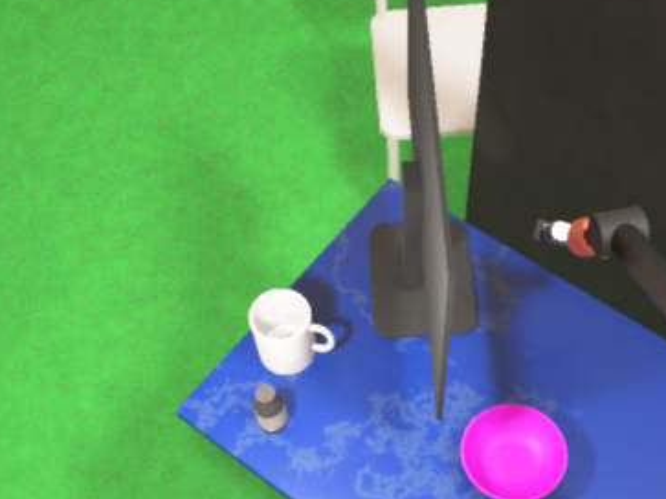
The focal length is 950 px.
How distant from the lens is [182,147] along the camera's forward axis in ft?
9.652

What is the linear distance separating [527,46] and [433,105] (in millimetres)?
635

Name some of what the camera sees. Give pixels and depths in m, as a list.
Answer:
- monitor [384,239]: 1.624 m
- bottle [270,410]: 1.385 m
- bowl [514,454]: 1.404 m

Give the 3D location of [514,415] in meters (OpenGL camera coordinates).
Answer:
(0.274, -0.250, -1.410)

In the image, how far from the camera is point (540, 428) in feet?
4.592

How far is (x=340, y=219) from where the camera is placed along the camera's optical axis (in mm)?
2761

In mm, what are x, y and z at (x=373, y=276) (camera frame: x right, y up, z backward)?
(67, -45, -1585)

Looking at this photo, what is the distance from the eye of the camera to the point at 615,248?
1135 millimetres

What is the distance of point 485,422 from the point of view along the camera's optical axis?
140.7 cm

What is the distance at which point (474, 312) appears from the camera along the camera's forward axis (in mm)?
1534

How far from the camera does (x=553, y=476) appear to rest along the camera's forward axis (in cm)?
135.6

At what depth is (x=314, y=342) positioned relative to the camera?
150.7 centimetres

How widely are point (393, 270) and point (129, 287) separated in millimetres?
1282
